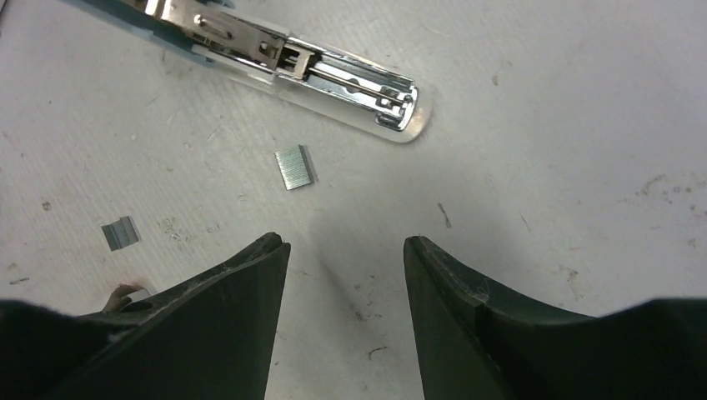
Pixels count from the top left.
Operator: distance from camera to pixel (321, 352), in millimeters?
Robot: Roughly 180 mm
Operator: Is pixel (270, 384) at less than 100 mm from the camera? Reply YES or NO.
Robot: NO
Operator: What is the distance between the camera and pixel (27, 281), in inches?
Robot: Roughly 8.0 in
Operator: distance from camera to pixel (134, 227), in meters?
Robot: Roughly 0.190 m
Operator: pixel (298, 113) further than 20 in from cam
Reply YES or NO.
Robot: NO
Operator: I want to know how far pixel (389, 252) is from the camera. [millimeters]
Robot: Roughly 171 mm
